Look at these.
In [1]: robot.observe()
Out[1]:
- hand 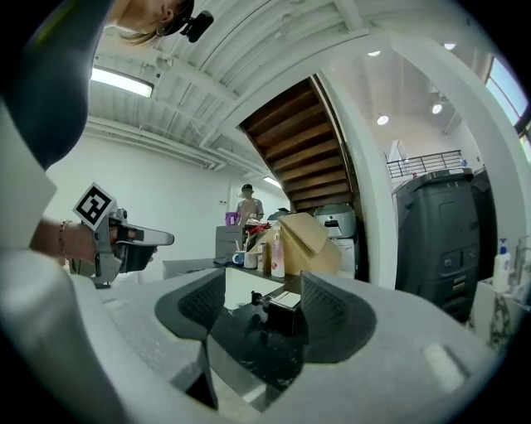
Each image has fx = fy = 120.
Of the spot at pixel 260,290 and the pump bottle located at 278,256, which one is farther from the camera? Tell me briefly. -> The pump bottle located at 278,256 is further.
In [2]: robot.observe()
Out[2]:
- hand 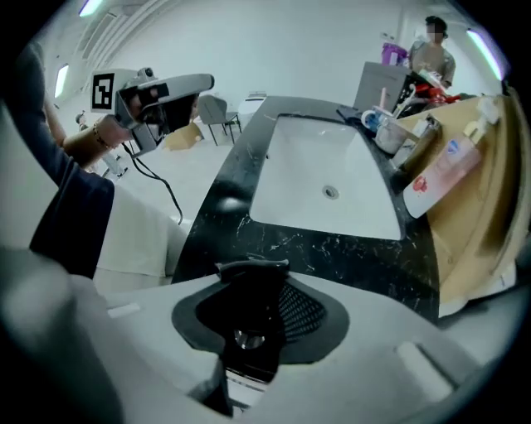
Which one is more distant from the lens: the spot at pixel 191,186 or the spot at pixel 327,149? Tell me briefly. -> That's the spot at pixel 191,186.
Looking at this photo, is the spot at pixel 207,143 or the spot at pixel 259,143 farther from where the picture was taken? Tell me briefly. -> I think the spot at pixel 207,143.
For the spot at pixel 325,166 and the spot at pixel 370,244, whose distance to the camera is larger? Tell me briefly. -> The more distant is the spot at pixel 325,166.
